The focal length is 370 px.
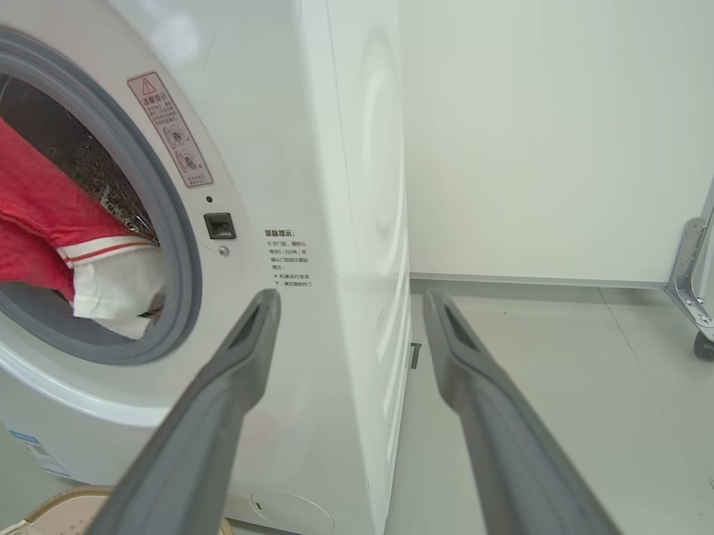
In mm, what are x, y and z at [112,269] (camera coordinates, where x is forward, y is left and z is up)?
(316, 222, -1)

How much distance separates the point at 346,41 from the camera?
0.273 metres

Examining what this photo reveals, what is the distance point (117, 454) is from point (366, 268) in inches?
17.53

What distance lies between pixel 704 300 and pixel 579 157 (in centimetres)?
52.5

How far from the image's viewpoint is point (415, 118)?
81.3 cm

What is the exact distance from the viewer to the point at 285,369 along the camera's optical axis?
0.319 m

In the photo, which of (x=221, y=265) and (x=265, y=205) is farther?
(x=221, y=265)

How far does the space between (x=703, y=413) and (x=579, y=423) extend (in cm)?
21.7

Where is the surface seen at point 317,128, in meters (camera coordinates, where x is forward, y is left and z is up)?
(0.225, 0.025, 0.084)

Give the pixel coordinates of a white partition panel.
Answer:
(567,134)

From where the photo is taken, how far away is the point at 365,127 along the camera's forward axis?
34.4 centimetres

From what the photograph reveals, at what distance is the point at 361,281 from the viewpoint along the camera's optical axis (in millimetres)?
332

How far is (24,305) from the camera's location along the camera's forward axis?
409mm

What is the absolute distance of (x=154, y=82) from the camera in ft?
0.808

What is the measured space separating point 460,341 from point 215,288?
0.270 metres

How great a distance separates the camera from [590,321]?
35.04 inches

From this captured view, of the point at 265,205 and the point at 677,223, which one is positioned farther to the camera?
the point at 677,223

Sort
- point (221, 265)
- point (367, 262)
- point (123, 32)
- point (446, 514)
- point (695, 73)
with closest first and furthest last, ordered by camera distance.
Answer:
1. point (123, 32)
2. point (221, 265)
3. point (367, 262)
4. point (446, 514)
5. point (695, 73)
